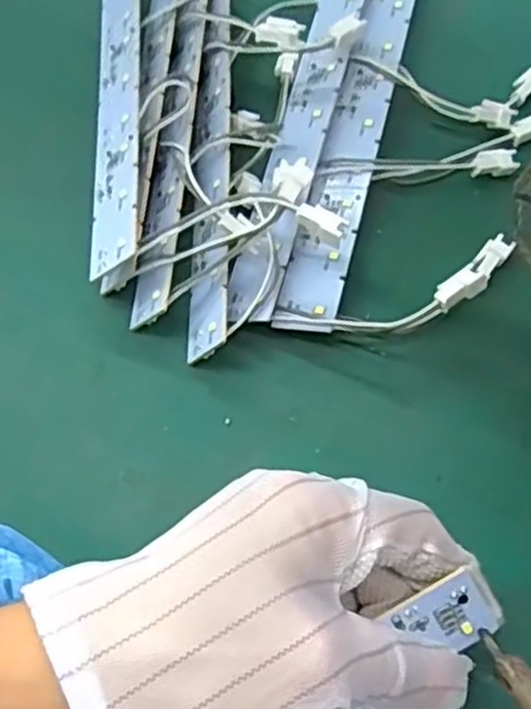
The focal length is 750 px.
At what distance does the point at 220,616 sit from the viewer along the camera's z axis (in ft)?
0.56

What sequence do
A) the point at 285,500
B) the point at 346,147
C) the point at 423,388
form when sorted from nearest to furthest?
the point at 285,500
the point at 423,388
the point at 346,147

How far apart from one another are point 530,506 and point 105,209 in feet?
0.64

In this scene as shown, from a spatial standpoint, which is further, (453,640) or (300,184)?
(300,184)

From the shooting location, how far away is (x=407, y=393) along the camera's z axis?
280 millimetres

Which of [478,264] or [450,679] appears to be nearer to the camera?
[450,679]

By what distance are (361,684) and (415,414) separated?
116mm

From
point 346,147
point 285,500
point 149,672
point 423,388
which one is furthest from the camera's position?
point 346,147

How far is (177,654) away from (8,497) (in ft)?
0.40

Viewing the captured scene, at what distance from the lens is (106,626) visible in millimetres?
171

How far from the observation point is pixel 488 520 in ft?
0.84

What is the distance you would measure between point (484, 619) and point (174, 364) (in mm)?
146

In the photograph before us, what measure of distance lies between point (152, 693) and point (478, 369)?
0.571ft

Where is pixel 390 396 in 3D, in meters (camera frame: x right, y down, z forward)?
(0.047, 0.016, 0.280)

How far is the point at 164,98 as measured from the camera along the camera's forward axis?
33.1 centimetres

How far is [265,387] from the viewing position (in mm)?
285

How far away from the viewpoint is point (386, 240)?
12.25 inches

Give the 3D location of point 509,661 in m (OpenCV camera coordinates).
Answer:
(0.066, 0.083, 0.197)

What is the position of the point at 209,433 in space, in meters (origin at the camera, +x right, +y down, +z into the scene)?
(-0.021, 0.029, 0.279)

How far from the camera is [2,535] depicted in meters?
0.23

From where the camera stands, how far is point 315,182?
12.29 inches

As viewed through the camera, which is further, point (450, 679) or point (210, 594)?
point (450, 679)
